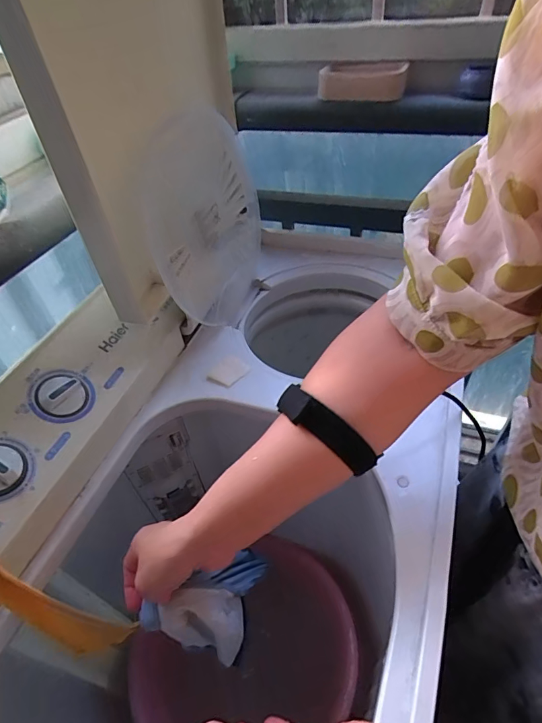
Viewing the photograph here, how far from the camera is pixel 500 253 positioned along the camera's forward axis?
221 mm

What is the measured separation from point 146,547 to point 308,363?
1.642ft

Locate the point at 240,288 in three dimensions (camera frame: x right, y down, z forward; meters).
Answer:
(-0.046, -0.110, 0.638)

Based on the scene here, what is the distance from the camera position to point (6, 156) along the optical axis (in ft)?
1.706

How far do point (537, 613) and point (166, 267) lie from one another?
0.499 meters

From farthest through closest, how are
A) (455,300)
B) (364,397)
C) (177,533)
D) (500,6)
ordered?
(500,6)
(177,533)
(364,397)
(455,300)

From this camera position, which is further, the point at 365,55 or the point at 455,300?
the point at 365,55

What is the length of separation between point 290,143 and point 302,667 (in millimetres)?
950

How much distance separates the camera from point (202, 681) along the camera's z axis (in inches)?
25.00

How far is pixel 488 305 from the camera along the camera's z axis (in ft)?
0.744

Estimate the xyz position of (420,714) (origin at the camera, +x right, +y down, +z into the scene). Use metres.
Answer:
(0.099, 0.234, 0.262)

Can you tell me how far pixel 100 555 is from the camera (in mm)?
637

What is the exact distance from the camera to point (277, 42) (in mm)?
688

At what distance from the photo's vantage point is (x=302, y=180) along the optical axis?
0.896 m

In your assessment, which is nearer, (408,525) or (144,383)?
(408,525)

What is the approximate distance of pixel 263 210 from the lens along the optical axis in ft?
2.461

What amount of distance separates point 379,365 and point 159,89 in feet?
2.001

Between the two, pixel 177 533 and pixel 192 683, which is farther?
pixel 192 683

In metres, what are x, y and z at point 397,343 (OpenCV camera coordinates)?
(0.085, -0.012, 0.280)

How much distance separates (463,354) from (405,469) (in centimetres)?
17.3

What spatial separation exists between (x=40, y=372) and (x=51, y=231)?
0.146 meters

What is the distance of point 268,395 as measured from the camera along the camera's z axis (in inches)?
19.44

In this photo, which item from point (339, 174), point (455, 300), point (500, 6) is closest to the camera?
point (455, 300)
